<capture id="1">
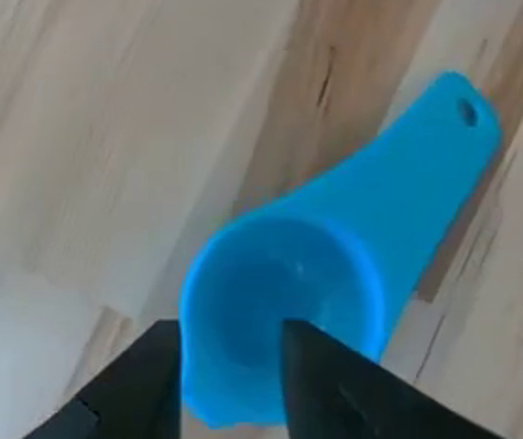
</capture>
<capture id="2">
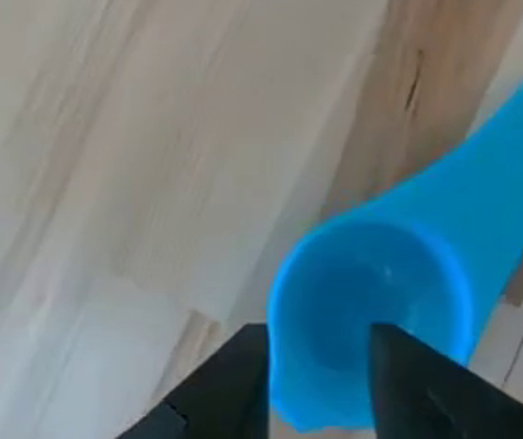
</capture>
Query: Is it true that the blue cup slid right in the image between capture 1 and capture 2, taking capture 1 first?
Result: yes
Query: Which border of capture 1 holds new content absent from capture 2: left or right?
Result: right
